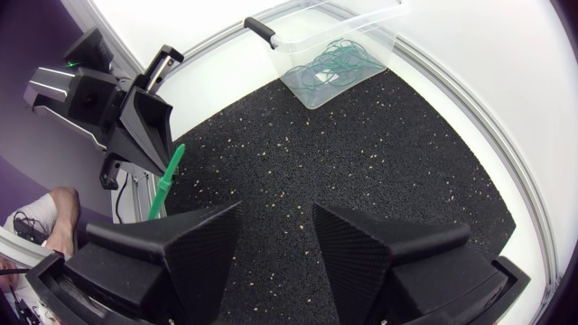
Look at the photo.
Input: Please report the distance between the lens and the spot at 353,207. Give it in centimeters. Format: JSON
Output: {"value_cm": 29.6}
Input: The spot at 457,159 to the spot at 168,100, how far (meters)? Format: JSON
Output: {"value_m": 0.762}
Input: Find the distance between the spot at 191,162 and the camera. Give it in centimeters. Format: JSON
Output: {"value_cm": 41.3}
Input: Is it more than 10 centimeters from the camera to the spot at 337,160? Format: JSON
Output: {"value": true}
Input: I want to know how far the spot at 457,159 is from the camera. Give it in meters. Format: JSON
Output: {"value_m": 0.276}
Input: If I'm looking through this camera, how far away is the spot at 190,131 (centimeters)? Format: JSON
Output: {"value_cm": 45.7}
